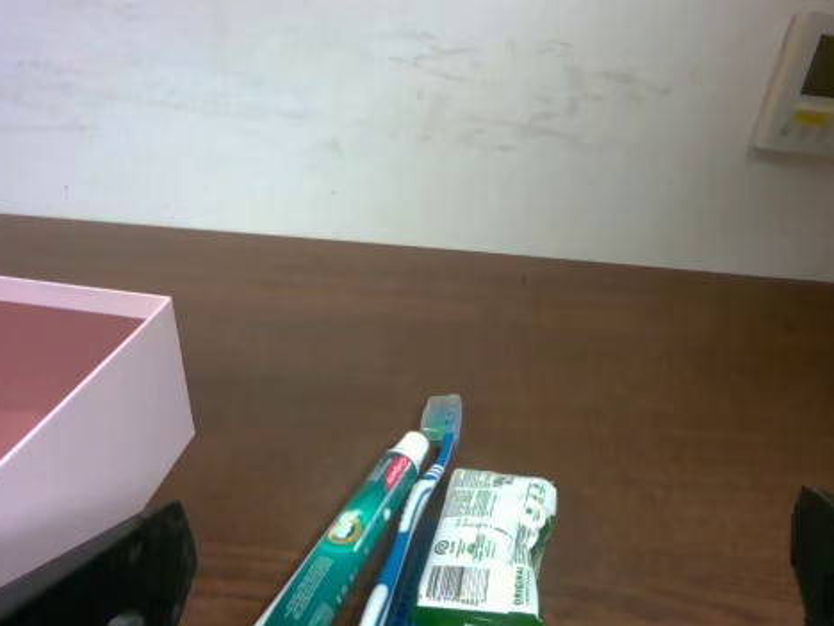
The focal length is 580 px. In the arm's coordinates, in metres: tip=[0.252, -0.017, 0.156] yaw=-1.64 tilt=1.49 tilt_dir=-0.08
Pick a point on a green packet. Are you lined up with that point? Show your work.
Green packet: pixel (476, 605)
Going straight down, the gripper lands: below the image
Error right in the image ≈ 0.018 m
Error up in the image ≈ 0.080 m
Image right, in the arm's axes = (cos(yaw), sin(yaw)) = (cos(-1.64), sin(-1.64)) = (-0.069, -0.998)
Image up, in the arm's axes = (-sin(yaw), cos(yaw)) = (0.998, -0.069)
Move = error right · image right + error up · image up = 0.018 · (-0.069, -0.998) + 0.080 · (0.998, -0.069) = (0.079, -0.023) m
Target = tip + move = (0.252, -0.017) + (0.079, -0.023) = (0.331, -0.040) m
Length of the move = √(0.079² + (-0.023)²) = 0.082 m
Lined up (within 0.02 m)? 0.082 ≥ 0.02, so no
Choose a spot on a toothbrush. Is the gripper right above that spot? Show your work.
Toothbrush: pixel (441, 427)
Going straight down, the gripper lands: below the image
Error right in the image ≈ 0.000 m
Error up in the image ≈ 0.209 m
Image right, in the arm's axes = (cos(yaw), sin(yaw)) = (cos(-1.64), sin(-1.64)) = (-0.069, -0.998)
Image up, in the arm's axes = (-sin(yaw), cos(yaw)) = (0.998, -0.069)
Move = error right · image right + error up · image up = 0.000 · (-0.069, -0.998) + 0.209 · (0.998, -0.069) = (0.209, -0.014) m
Target = tip + move = (0.252, -0.017) + (0.209, -0.014) = (0.461, -0.031) m
Length of the move = √(0.209² + (-0.014)²) = 0.209 m
Lined up (within 0.02 m)? 0.209 ≥ 0.02, so no
